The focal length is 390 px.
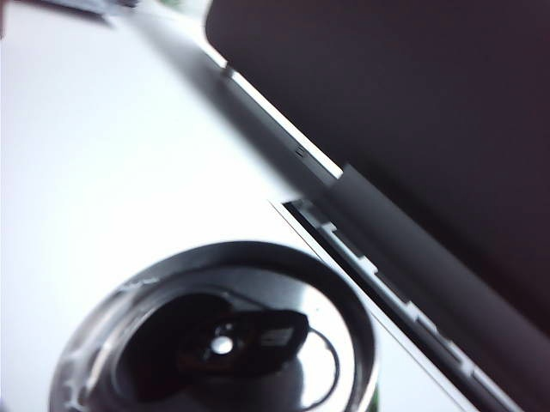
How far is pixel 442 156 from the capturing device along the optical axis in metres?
0.444

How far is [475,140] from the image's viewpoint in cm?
41.8

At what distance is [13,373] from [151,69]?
0.466 m

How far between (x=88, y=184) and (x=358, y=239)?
11.87 inches

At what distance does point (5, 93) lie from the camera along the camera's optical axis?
395 mm

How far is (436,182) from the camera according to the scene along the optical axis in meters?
0.453

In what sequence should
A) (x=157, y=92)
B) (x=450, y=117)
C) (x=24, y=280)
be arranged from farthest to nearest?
(x=157, y=92), (x=450, y=117), (x=24, y=280)

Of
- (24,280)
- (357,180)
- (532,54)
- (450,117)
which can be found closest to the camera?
(24,280)

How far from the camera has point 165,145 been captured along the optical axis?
1.481ft

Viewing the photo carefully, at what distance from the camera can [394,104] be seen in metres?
0.474

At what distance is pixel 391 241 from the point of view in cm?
47.0

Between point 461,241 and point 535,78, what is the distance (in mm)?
181

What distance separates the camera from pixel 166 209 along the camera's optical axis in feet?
1.222

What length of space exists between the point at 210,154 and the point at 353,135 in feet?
0.622

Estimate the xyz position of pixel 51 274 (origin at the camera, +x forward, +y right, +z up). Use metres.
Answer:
(0.276, -0.160, -0.049)

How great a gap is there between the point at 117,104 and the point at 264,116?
236mm

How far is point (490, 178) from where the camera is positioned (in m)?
0.413

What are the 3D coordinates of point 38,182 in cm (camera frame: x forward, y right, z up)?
(33.1, -20.4, 1.9)

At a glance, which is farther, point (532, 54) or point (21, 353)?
point (532, 54)

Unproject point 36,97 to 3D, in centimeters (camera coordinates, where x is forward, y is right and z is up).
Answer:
(41.2, -25.6, 11.3)

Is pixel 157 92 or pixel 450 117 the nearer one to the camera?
pixel 450 117

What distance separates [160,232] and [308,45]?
35.0 centimetres

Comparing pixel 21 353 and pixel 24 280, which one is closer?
pixel 21 353
